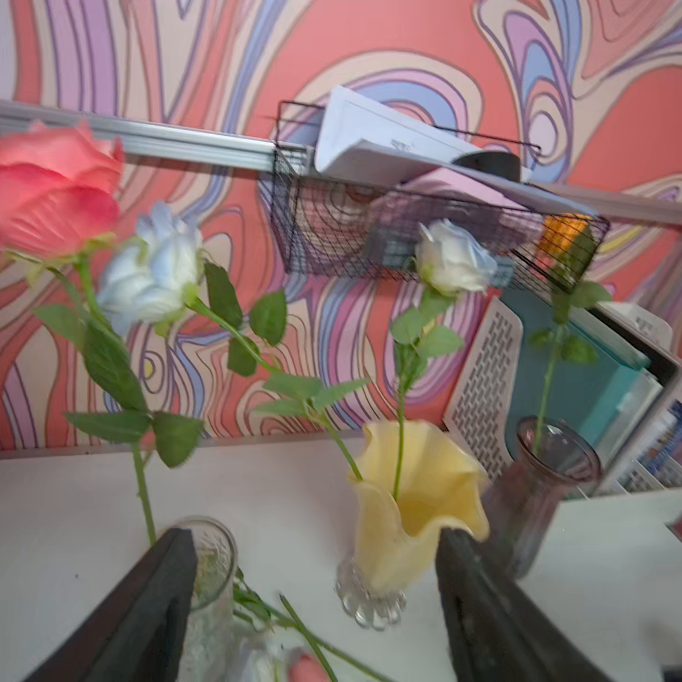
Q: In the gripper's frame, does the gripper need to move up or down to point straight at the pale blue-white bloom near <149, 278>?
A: Move the gripper up.
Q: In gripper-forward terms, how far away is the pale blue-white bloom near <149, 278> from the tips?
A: 132mm along the approach axis.
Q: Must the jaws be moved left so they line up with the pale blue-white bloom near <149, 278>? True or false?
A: True.
